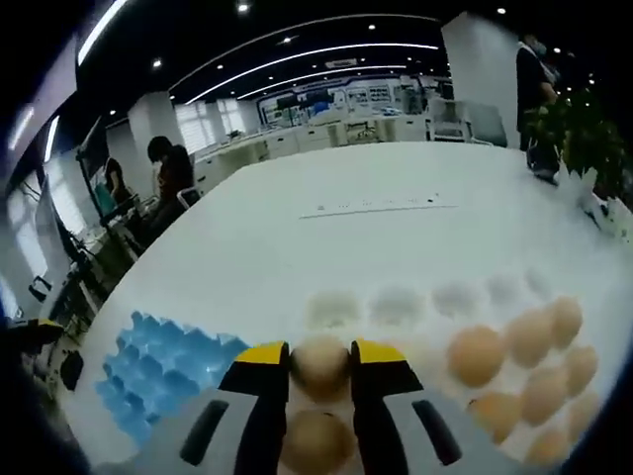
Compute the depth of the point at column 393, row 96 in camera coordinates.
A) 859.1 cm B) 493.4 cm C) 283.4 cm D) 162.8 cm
B)

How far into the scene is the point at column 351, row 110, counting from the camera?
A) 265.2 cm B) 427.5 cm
A)

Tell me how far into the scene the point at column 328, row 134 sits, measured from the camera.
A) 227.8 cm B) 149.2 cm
A)

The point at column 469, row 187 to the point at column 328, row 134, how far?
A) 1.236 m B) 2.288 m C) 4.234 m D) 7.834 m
B)

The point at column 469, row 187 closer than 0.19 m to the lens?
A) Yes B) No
B)

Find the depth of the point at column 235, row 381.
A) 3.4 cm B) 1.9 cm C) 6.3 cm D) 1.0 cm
C)

